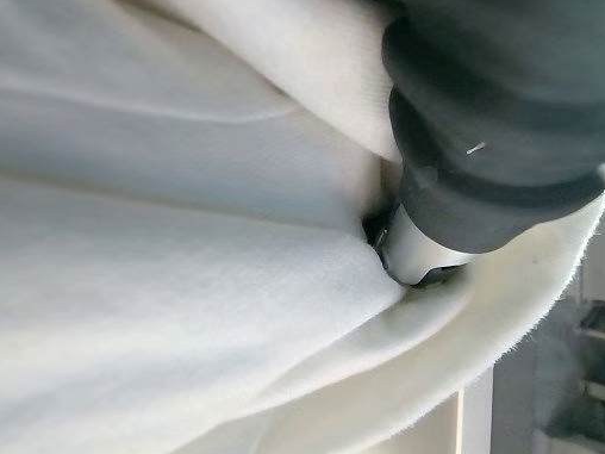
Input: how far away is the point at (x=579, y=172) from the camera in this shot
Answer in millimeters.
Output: 64
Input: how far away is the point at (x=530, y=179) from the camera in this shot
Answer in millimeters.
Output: 66
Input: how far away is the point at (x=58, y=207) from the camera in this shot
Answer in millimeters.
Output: 98
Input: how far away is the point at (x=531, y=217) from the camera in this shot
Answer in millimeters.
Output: 69
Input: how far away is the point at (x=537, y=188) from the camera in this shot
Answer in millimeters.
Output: 67
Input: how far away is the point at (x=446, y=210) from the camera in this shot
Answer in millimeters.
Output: 69
